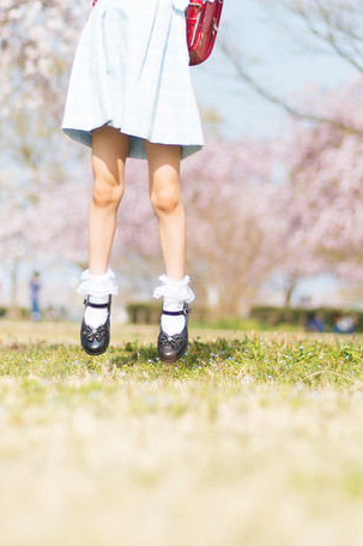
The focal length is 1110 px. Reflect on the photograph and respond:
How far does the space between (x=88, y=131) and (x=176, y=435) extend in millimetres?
2841

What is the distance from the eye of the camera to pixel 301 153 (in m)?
28.6

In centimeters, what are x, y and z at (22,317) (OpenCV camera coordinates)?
(-580, 158, 4139)

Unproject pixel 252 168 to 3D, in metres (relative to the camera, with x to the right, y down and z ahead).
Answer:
(2.27, -3.35, 35.68)

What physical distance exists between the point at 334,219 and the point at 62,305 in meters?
20.8

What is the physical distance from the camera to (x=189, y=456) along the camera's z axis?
2859 millimetres

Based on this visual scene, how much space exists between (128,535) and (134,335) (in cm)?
1638

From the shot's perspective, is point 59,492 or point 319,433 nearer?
point 59,492

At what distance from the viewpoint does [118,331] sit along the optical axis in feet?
72.8

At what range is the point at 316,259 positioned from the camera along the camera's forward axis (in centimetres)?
3376

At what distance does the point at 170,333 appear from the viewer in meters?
5.86

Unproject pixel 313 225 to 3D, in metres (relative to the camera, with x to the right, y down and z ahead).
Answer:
(3.46, -1.25, 29.14)

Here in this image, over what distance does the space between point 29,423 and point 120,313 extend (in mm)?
36313

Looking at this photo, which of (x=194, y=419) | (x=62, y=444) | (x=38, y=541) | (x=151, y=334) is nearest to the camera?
(x=38, y=541)

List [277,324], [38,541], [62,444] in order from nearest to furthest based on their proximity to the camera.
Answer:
[38,541] → [62,444] → [277,324]

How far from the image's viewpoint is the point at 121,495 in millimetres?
2422

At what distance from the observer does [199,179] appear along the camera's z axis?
116ft

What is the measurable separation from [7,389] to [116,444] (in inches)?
72.5

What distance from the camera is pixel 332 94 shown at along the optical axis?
28609mm

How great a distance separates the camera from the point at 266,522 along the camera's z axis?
2.17 m

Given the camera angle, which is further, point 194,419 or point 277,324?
point 277,324

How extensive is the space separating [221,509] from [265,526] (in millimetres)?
131

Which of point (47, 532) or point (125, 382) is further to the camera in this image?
point (125, 382)
